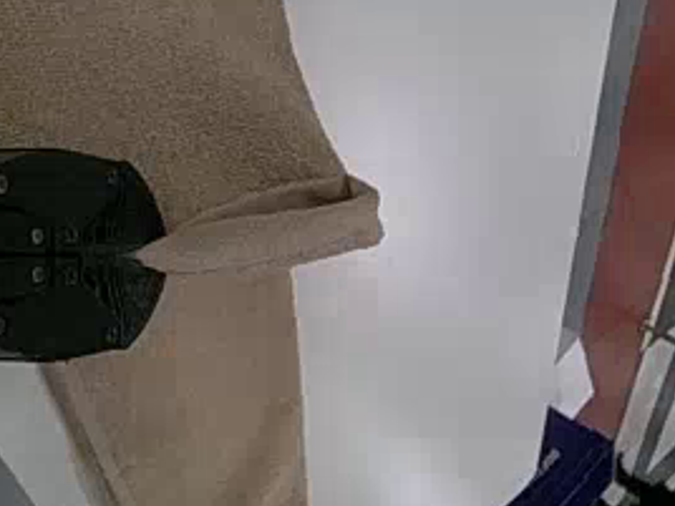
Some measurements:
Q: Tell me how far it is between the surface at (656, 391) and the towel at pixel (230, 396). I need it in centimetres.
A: about 476.5 centimetres
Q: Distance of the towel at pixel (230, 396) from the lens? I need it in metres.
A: about 0.415 metres
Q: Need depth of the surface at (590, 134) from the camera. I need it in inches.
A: about 22.5 inches
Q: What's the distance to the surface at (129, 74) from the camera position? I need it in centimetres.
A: about 28.8 centimetres
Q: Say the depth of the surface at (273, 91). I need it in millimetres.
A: about 333 millimetres
